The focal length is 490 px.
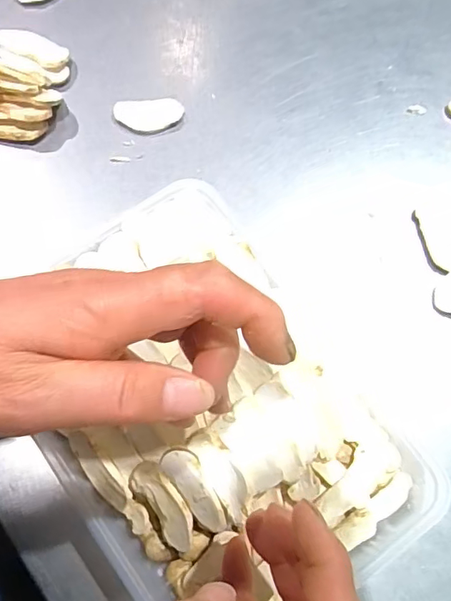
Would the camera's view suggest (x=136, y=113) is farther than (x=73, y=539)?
Yes

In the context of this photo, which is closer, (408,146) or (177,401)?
(177,401)

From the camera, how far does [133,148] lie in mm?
343

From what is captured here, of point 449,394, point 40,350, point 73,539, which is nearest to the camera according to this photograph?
point 40,350

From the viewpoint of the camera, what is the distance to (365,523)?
9.63 inches

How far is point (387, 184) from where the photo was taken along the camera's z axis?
0.34m

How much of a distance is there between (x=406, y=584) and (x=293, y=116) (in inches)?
11.78

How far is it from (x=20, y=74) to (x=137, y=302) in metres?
0.25

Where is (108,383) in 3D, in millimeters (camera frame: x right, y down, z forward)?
(-37, 27, 154)

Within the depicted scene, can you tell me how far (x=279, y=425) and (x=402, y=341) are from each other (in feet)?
0.32

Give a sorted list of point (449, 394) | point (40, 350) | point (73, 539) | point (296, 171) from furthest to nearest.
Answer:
point (296, 171), point (449, 394), point (73, 539), point (40, 350)

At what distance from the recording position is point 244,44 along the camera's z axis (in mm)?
373

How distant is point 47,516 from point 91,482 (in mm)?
35

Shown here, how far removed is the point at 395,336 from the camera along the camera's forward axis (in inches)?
11.69

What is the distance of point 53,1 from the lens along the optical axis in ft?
1.26

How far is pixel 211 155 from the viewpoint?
33.8 cm

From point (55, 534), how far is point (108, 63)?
0.31 m

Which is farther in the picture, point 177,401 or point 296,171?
point 296,171

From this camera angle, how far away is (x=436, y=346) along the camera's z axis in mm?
297

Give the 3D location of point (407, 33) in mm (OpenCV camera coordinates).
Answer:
(130, -190, 387)

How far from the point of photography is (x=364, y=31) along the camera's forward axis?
1.263 feet

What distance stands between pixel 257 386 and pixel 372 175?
0.564 ft

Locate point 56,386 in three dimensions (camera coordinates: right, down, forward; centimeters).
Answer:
(-5.2, 2.7, 14.9)
